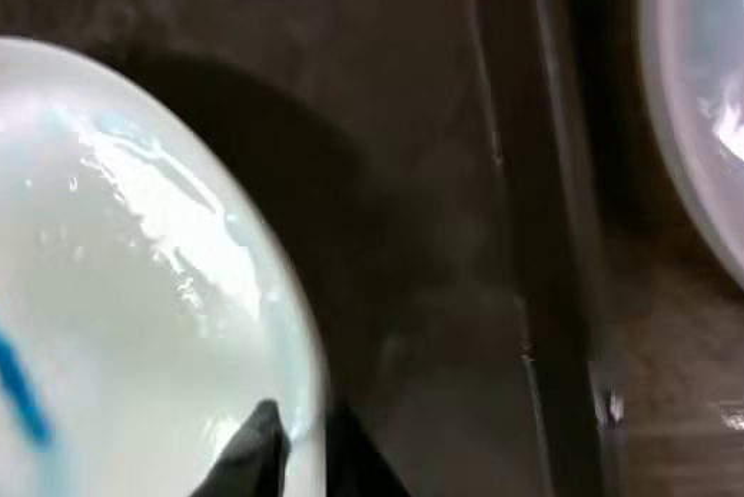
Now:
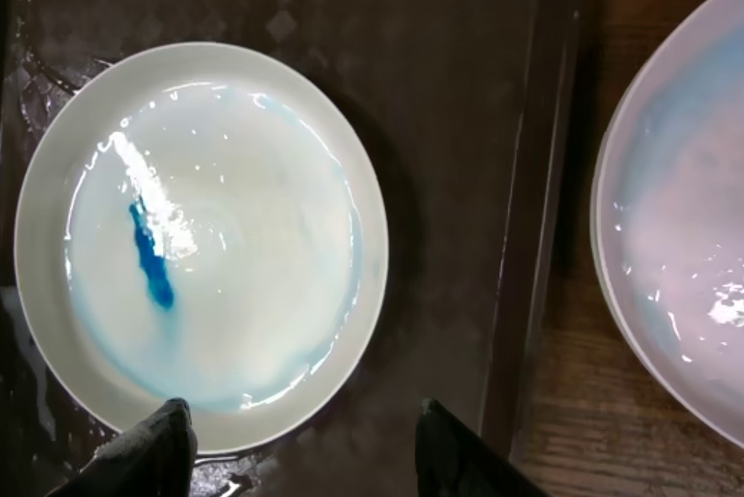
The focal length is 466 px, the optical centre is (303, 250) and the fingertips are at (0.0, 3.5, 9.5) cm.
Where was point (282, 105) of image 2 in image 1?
[128, 122]
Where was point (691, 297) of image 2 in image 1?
out of view
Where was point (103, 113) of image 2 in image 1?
out of view
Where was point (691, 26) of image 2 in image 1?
out of view
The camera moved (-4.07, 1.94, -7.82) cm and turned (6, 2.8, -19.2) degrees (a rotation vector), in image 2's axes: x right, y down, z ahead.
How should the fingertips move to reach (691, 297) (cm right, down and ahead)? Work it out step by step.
In image 1: out of view, so can't triangulate
Estimated depth ~ 17.8 cm
Right of the camera ~ 15.0 cm
Down from the camera ~ 1.8 cm
Offset = (right, down, depth) - fingertips = (15.0, 1.8, 17.8) - (0.0, 3.5, 9.5) = (15.0, -1.7, 8.3) cm
Between the fingers? no
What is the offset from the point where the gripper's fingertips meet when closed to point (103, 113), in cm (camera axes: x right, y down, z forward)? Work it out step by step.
In image 1: out of view, so can't triangulate
Estimated depth ~ 23.7 cm
Right of the camera = (x - centre x) * depth / focal length = (103 - 303) * 23.7 / 466 = -10.2 cm
Down from the camera = (y - centre y) * depth / focal length = (113 - 250) * 23.7 / 466 = -7.0 cm
Offset = (right, down, depth) - fingertips = (-10.2, -7.0, 23.7) - (0.0, 3.5, 9.5) = (-10.2, -10.5, 14.2) cm
Between the fingers? no
